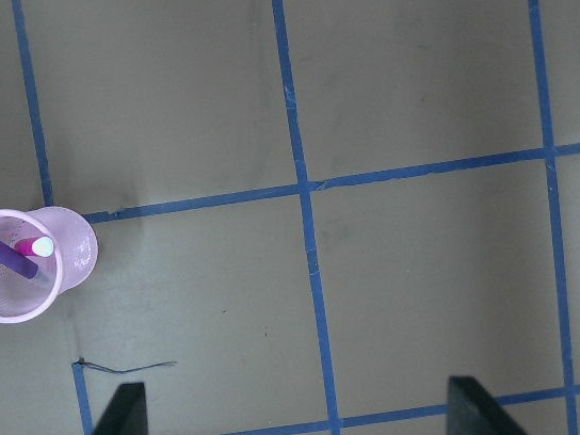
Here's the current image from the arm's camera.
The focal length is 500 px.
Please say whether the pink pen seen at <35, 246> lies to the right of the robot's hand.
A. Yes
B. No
B

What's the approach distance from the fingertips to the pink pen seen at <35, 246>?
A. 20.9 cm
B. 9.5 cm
A

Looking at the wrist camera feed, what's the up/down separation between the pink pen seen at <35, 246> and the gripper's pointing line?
0.9 cm up.

